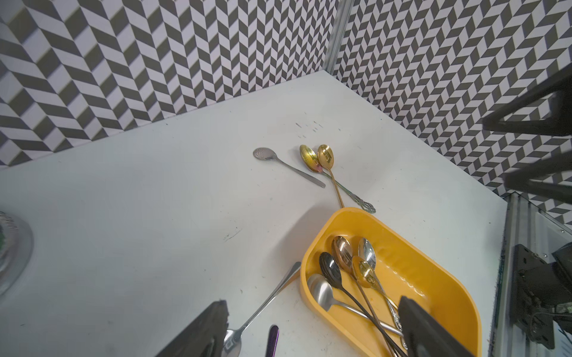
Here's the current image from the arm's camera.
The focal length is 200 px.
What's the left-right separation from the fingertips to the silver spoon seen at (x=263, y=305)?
The off-center distance of the silver spoon seen at (x=263, y=305) from the gripper centerline is 5.6 cm left.
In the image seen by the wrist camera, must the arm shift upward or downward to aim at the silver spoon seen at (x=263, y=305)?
To be aimed dead at the silver spoon seen at (x=263, y=305), I should move in my camera view down.
